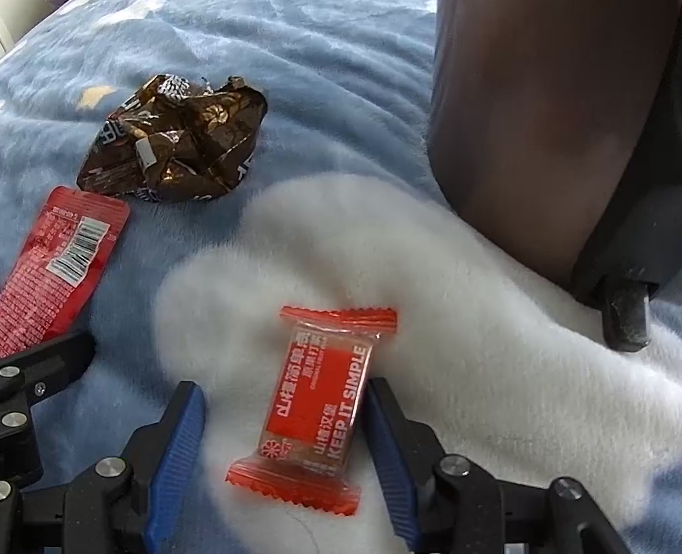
| closer one (point (479, 318), point (310, 214)) | point (479, 318) |
| the dark brown appliance at (553, 79) depth | 0.088 m |
| farther item, point (569, 330) vs point (499, 214) | point (499, 214) |
| point (231, 269) distance to camera | 0.130 m |
| farther-by point (268, 164) vs point (516, 103) | 0.049 m |
| distance from point (231, 269) to the dark brown appliance at (553, 79) | 0.116 m |
